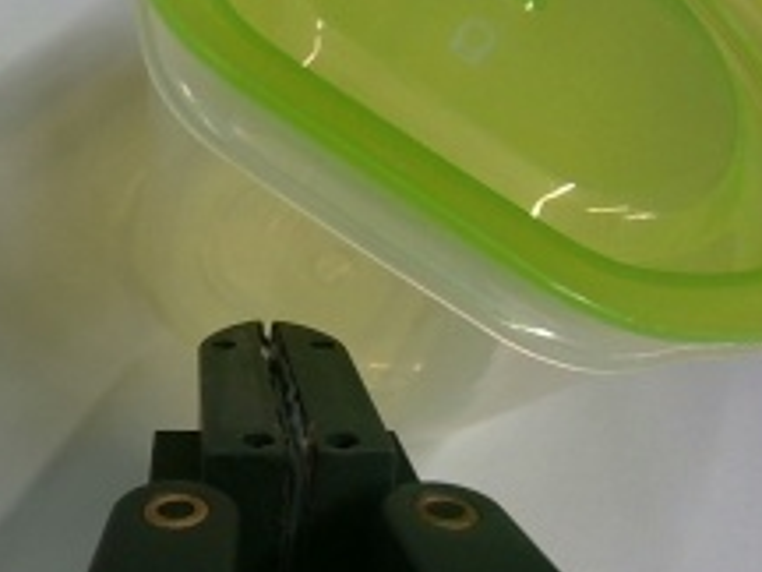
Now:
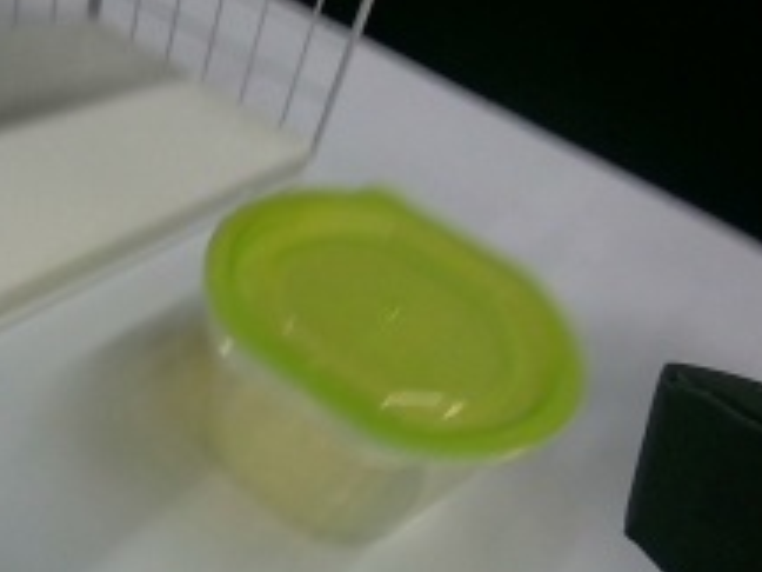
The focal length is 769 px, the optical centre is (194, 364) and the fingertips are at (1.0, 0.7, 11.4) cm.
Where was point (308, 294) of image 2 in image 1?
out of view
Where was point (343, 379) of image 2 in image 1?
[443, 153]
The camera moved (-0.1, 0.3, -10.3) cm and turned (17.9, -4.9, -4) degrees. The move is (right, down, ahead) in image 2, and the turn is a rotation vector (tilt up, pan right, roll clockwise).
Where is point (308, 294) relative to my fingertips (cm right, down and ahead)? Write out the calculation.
Match in image 1: out of view, so can't triangulate
Depth ~ 20.9 cm
Right of the camera = (x - centre x) * depth / focal length = (308 - 194) * 20.9 / 769 = 3.1 cm
Down from the camera = (y - centre y) * depth / focal length = (294 - 364) * 20.9 / 769 = -1.9 cm
From the fingertips = (right, down, depth) - fingertips = (3.1, -1.9, 20.9) - (1.0, 0.7, 11.4) = (2.1, -2.6, 9.5) cm
Between the fingers? no
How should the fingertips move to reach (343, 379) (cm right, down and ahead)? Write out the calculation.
Match in image 1: (443, 153)
Lens distortion: small
Corrected for the turn = (443, 153) rotated by (-17.9, 4.9, 4) degrees = (515, 416)
Parallax in x = 515 - 343 = 172 px
Pixels from centre = 515 - 194 = 321 px
Depth = (focal length * move right - pixels from centre * move ahead) / parallax = (769 * (-0.1) - 321 * (-10.3)) / 172 = (-76.9 - (-3306.3)) / 172 = 3229.4 / 172 = 18.8 cm
Right of the camera = (x - centre x) * depth / focal length = (343 - 194) * 18.8 / 769 = 3.6 cm
Down from the camera = (y - centre y) * depth / focal length = (379 - 364) * 18.8 / 769 = 0.4 cm
From the fingertips = (right, down, depth) - fingertips = (3.6, 0.4, 18.8) - (1.0, 0.7, 11.4) = (2.6, -0.3, 7.4) cm
Between the fingers? no
